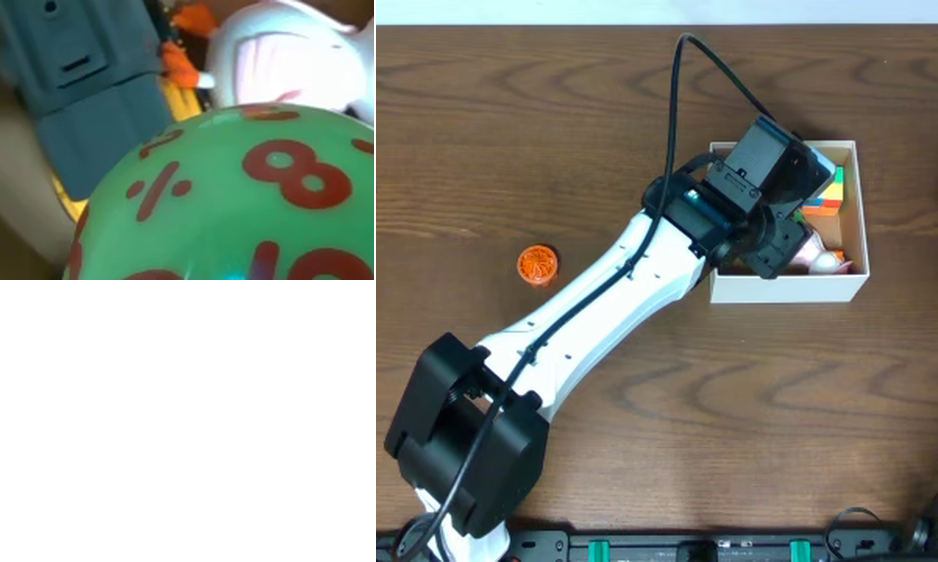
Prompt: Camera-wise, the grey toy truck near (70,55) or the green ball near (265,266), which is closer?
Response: green ball

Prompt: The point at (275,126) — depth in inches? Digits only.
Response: 3.1

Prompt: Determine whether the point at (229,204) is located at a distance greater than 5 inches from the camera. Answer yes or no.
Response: No

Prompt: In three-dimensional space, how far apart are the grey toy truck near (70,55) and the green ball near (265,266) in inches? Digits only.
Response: 5.1

